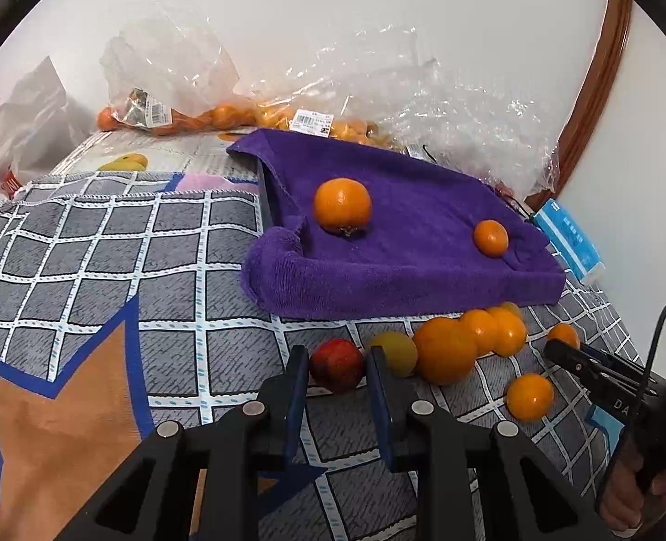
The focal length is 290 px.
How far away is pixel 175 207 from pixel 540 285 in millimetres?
336

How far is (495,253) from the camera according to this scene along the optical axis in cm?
26.9

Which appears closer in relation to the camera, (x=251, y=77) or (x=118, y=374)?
(x=118, y=374)

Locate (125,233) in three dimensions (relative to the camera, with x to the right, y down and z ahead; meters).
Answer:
(-0.146, -0.028, 0.161)

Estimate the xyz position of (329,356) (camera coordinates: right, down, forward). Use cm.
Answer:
(-0.1, 3.6, 11.6)

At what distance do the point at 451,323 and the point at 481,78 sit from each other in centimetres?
54.1

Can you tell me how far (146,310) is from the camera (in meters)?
0.126

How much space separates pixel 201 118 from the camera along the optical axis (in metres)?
0.304

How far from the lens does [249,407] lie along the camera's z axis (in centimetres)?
7.5

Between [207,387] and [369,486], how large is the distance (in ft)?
0.275

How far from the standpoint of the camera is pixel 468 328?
155 mm

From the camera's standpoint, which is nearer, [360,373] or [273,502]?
[273,502]

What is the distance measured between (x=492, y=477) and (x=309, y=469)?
7.5 centimetres

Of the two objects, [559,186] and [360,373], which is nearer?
[360,373]

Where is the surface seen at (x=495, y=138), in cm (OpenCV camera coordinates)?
(25.1, -20.8, 35.6)

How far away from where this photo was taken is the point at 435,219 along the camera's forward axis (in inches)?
11.54

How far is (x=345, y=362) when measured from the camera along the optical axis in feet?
0.377

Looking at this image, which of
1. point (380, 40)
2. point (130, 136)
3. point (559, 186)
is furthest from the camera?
point (559, 186)

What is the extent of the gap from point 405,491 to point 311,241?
166 mm

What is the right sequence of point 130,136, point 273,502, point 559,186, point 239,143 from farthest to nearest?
point 559,186
point 130,136
point 239,143
point 273,502

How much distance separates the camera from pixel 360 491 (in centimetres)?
9.3

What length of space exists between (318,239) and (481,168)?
13.86 inches

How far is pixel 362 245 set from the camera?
0.217m
